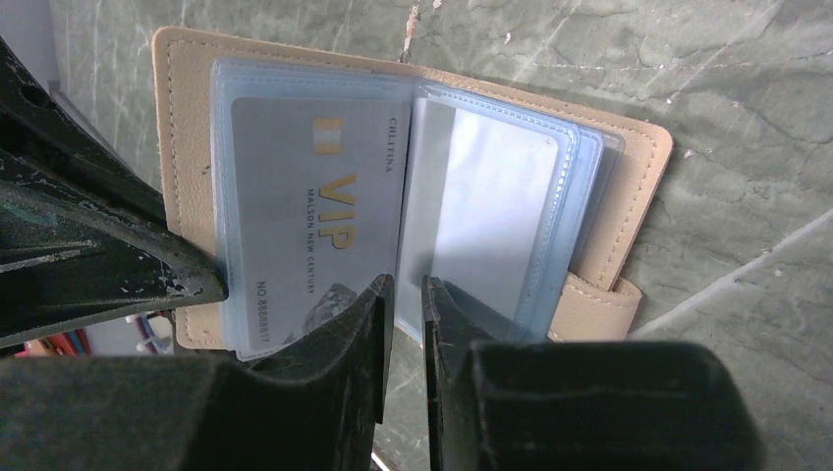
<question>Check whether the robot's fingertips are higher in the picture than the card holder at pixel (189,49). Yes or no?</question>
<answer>no</answer>
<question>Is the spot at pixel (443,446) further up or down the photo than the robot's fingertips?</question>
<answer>down</answer>
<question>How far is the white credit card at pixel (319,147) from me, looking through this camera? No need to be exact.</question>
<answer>approximately 13 cm</answer>
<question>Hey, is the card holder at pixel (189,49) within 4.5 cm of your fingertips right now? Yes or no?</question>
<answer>no</answer>
